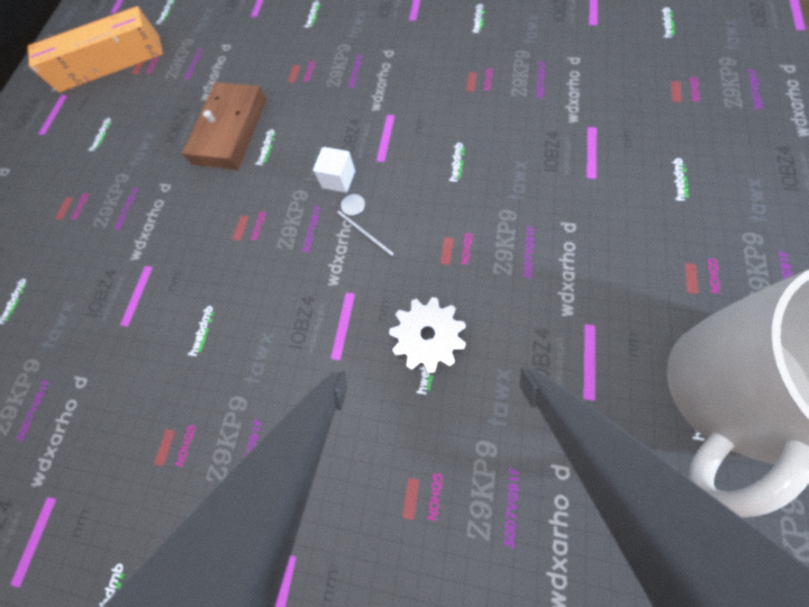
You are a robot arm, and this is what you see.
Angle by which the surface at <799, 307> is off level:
85 degrees
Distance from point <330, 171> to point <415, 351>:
152 mm
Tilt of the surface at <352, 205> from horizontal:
0 degrees
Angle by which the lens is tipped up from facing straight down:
19 degrees
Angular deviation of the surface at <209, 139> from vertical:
90 degrees
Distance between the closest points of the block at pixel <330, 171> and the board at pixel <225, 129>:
79 mm
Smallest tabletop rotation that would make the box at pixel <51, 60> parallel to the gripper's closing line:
21 degrees
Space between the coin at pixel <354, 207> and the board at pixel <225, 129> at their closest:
101 mm
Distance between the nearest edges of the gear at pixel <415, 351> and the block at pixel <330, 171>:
115 mm
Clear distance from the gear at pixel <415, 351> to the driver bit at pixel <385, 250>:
44 mm
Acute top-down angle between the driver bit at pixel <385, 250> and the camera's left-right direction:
42 degrees
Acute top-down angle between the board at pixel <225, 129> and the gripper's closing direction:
78 degrees
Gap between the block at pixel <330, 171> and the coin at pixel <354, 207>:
5 mm
